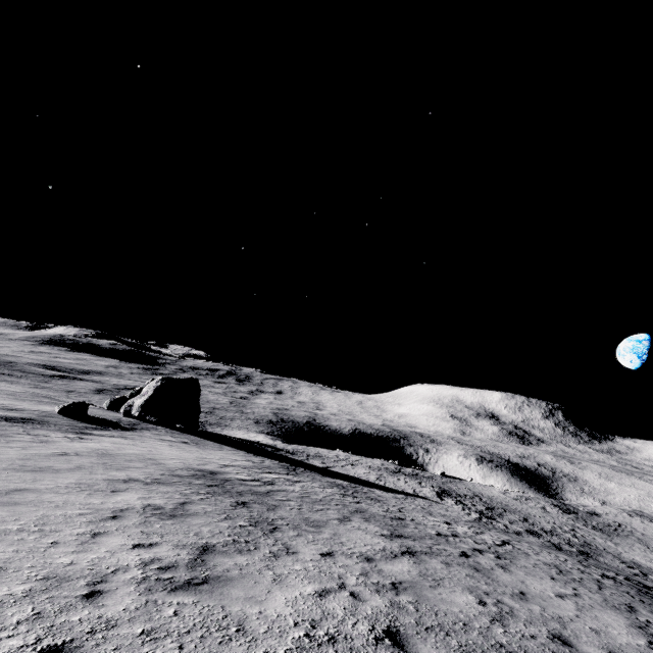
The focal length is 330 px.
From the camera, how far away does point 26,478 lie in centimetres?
977

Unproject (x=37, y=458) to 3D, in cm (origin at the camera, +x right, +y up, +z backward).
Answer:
(-1092, -499, -1233)

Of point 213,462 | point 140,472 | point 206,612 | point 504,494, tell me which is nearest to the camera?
point 206,612

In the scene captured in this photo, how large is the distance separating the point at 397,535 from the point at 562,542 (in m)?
26.1

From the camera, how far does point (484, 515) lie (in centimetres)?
3120

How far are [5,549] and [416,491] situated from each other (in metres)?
37.0

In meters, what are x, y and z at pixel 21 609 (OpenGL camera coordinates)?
(-3.43, -3.19, -3.68)

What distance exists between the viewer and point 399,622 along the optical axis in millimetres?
5156

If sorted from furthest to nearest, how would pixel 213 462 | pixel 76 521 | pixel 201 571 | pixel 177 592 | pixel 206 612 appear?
pixel 213 462 → pixel 76 521 → pixel 201 571 → pixel 177 592 → pixel 206 612

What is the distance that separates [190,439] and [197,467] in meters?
15.5

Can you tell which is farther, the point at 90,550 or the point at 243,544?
the point at 243,544

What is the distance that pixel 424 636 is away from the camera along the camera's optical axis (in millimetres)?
4949

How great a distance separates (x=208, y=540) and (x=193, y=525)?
1.06 m

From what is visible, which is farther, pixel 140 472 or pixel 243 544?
pixel 140 472

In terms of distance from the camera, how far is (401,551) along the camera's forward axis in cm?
983

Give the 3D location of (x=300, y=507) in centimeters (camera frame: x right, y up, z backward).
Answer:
(-103, -716, -1291)

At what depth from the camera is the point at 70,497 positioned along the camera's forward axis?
8.68m

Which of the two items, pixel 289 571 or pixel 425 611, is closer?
pixel 425 611

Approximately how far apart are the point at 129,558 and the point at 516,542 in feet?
71.7

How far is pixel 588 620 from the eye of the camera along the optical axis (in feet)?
25.7

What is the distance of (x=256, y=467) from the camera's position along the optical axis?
22.8 meters

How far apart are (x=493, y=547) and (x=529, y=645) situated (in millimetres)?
10997

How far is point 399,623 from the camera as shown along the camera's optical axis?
16.8 feet
